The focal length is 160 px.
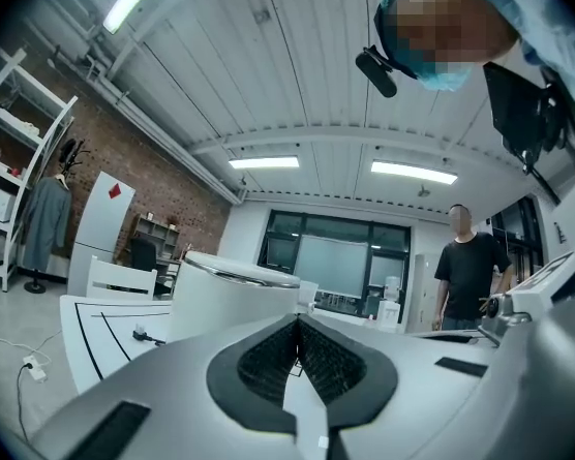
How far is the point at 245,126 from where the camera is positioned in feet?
6.82

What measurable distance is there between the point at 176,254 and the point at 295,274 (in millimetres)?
2605

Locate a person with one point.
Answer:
(467,269)

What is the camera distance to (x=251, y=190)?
4.16m

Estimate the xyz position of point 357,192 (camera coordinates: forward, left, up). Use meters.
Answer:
(3.041, -1.444, 0.788)

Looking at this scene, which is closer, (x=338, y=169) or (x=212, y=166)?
(x=338, y=169)

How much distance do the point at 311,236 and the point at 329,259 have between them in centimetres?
71.8

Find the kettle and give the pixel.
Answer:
[228,296]

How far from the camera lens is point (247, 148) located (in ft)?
8.32

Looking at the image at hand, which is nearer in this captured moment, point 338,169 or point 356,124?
point 356,124

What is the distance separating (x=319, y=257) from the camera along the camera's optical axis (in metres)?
3.53

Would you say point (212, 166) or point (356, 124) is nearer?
point (356, 124)

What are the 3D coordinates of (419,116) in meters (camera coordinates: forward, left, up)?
(1.186, -1.434, 1.292)

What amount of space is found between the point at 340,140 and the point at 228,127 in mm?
1707

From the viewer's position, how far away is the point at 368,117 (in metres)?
1.48

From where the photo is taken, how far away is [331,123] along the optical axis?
1.73 metres

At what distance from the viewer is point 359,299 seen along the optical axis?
2987 millimetres

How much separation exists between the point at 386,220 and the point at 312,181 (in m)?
1.93

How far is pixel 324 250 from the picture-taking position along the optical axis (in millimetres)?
3556
